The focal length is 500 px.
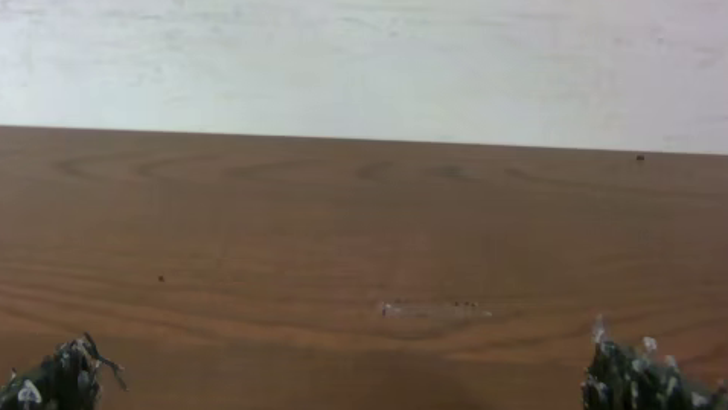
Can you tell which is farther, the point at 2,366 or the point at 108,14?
the point at 108,14

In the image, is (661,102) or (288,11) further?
(661,102)

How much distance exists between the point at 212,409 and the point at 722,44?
2.068ft

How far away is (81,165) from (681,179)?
26.00 inches

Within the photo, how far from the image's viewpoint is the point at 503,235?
44.8 centimetres

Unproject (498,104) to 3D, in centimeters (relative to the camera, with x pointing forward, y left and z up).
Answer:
(59.4, -15.7, 11.8)

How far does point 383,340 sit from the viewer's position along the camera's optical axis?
330 mm

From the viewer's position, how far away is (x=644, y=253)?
1.436ft

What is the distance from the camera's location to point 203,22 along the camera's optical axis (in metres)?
0.548

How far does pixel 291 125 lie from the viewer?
607 mm

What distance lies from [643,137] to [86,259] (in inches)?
24.37

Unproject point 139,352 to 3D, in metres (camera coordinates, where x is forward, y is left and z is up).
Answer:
(0.306, 0.144, -0.095)

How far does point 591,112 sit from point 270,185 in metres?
0.385

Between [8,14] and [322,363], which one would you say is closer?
[322,363]

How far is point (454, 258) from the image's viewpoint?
416 millimetres

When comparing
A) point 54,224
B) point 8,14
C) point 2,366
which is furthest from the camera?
point 8,14

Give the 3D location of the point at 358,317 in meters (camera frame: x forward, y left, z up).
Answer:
(0.347, 0.004, -0.079)

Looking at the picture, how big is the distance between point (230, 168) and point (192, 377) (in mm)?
283

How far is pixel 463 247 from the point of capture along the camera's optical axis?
16.95 inches

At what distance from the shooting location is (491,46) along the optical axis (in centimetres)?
56.2

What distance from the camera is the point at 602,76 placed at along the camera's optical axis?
58.0 cm

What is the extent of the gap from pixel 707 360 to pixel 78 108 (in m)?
0.676

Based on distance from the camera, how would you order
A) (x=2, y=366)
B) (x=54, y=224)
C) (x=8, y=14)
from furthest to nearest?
(x=8, y=14), (x=54, y=224), (x=2, y=366)
